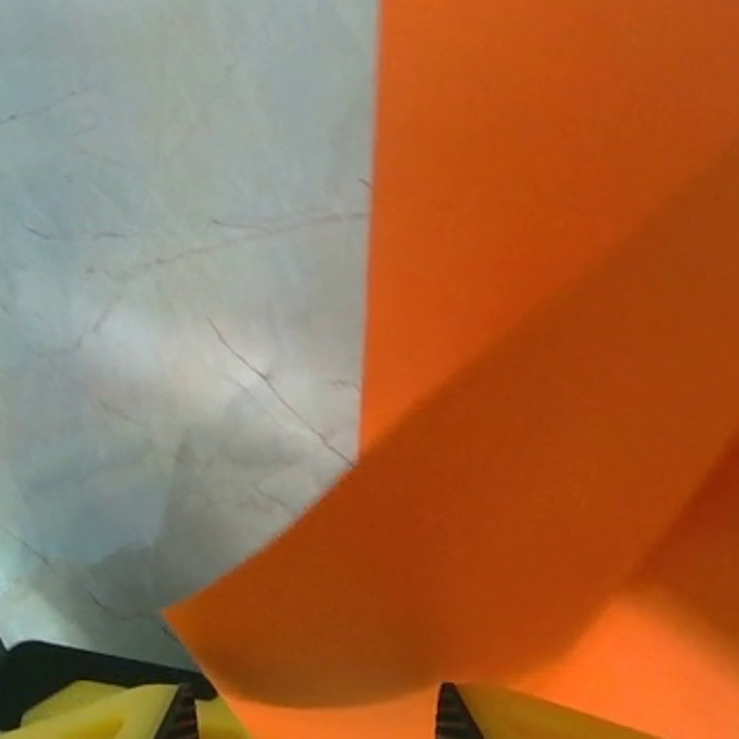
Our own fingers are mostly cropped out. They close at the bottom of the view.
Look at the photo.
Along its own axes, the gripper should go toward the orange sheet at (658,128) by 4 centimetres to the right and 6 centimetres up.
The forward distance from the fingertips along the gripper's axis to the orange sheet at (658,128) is 2 centimetres.
